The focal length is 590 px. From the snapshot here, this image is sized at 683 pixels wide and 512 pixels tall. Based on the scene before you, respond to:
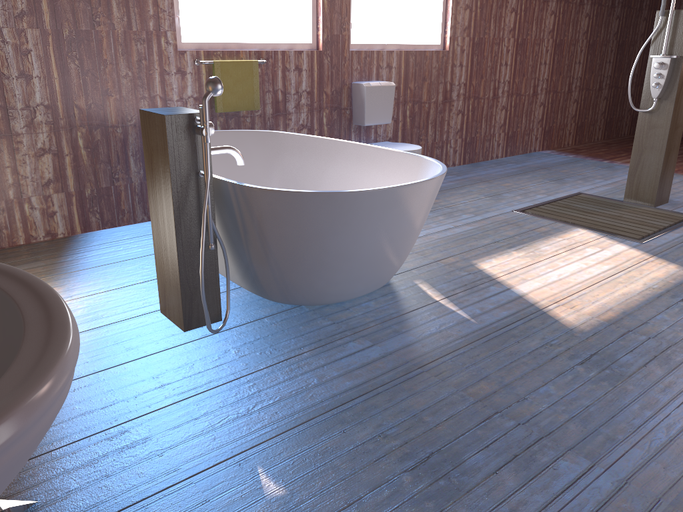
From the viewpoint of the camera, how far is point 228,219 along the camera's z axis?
2738 millimetres

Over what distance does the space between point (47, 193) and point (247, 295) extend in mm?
1709

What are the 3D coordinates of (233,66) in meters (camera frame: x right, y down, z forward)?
(-0.78, -1.37, 4.27)

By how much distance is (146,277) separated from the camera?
10.7 ft

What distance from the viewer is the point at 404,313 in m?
2.86

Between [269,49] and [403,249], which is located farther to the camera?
[269,49]

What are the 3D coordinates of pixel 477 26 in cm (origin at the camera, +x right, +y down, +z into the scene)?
(137, -230, 592)

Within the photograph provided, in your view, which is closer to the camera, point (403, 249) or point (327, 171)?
point (403, 249)

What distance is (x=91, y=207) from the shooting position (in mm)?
3996

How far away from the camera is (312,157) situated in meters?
3.85

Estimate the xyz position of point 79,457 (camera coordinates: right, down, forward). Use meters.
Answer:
(-0.82, 0.63, 1.85)

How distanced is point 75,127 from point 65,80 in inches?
11.4

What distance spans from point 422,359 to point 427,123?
3841 mm

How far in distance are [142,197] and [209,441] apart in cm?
268

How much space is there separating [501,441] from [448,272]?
5.00 ft

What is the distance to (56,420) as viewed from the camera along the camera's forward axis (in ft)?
6.66

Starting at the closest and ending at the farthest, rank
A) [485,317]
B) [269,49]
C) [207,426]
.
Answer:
[207,426], [485,317], [269,49]

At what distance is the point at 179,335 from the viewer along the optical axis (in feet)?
8.59

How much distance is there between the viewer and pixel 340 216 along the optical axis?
2.49 meters

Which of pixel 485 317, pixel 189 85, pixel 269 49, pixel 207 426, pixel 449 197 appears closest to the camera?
pixel 207 426

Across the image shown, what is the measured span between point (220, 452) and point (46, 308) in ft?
4.38

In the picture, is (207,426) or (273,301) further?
(273,301)

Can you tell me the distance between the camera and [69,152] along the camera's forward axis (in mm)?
3817
